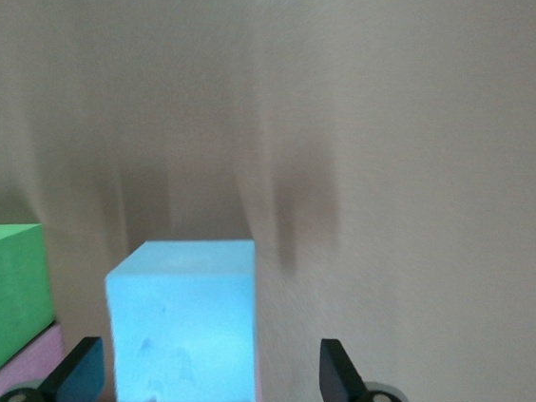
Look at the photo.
In the gripper frame, the vertical correction needed to align with the pink block @ (32, 364) is 1.7 cm down.
In the gripper frame, the vertical correction needed to align with the light blue block @ (180, 296) is 3.8 cm up.
With the gripper as reference, the pink block @ (32, 364) sits to the left.
